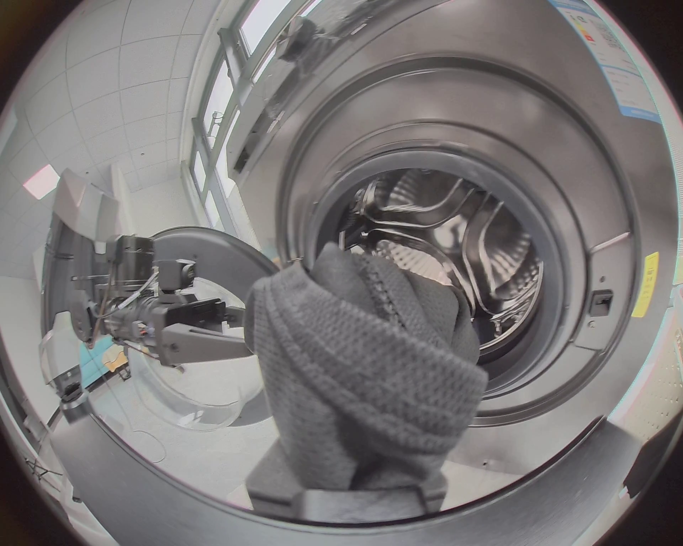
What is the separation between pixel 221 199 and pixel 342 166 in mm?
2640

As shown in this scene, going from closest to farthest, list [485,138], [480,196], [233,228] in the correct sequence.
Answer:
1. [485,138]
2. [480,196]
3. [233,228]

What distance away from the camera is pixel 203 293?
0.271m

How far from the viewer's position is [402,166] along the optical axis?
136 mm

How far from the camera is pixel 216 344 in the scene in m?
0.107

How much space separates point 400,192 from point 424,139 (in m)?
0.340

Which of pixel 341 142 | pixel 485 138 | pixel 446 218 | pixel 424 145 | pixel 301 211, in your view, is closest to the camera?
pixel 485 138

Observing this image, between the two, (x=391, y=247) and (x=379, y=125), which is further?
(x=391, y=247)

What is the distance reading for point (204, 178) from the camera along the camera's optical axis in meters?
2.249

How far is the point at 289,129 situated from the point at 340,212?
122 mm

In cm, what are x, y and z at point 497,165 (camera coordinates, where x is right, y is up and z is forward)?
(10.9, 7.5, 9.4)

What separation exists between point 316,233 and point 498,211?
0.368 m

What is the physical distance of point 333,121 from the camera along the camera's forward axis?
0.155 metres

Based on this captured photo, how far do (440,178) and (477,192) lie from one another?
8.6 cm

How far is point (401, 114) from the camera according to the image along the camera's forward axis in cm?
11.8

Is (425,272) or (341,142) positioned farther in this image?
(425,272)

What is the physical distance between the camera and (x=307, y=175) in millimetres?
212

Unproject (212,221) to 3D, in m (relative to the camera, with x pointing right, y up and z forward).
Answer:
(-2.221, 0.878, 2.701)

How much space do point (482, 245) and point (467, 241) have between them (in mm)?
37

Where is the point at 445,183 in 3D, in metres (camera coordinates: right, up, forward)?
(0.224, 0.194, 0.346)

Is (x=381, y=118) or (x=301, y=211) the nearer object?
(x=381, y=118)

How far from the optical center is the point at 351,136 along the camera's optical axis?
0.155m

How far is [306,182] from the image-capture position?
218 millimetres
